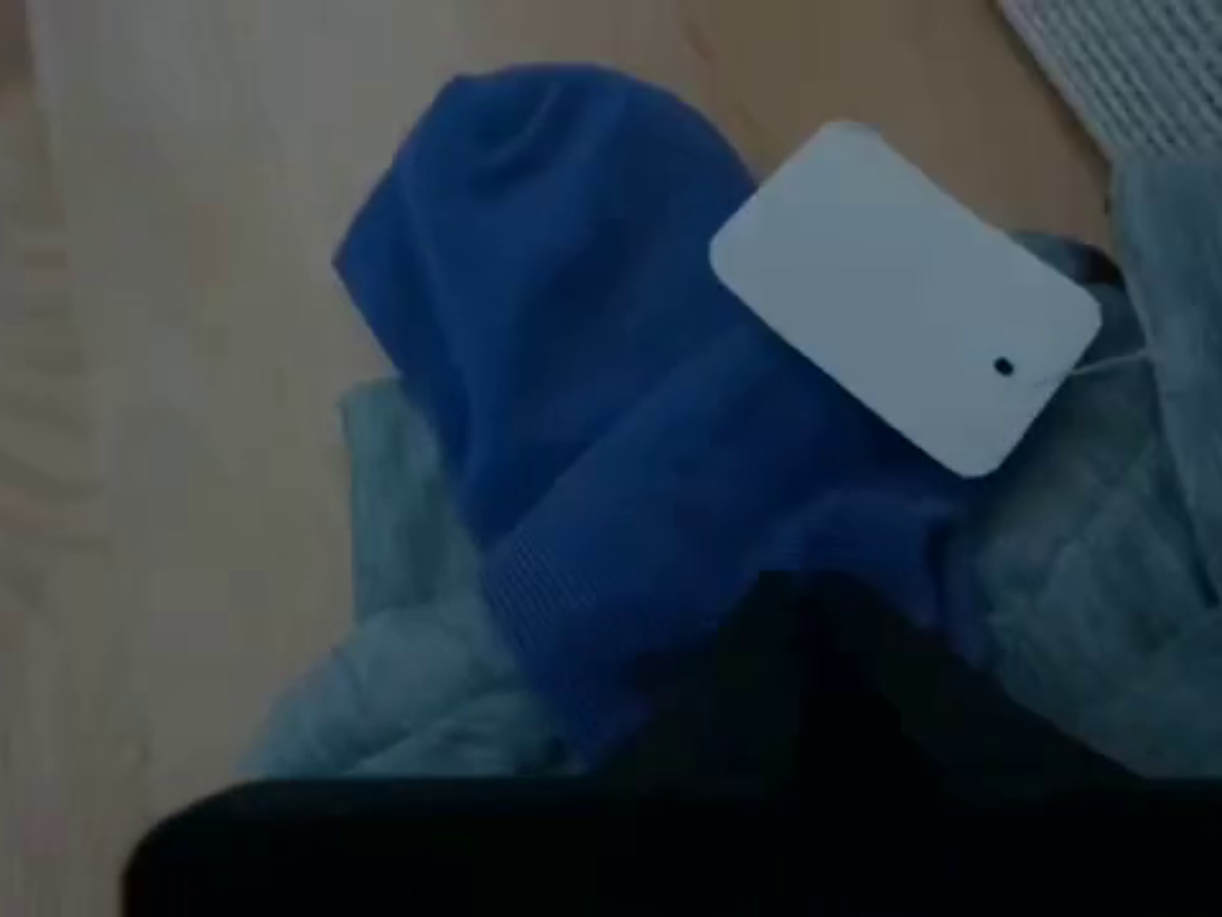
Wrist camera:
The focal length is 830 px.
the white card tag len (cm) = 5.1
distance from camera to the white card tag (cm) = 11.8
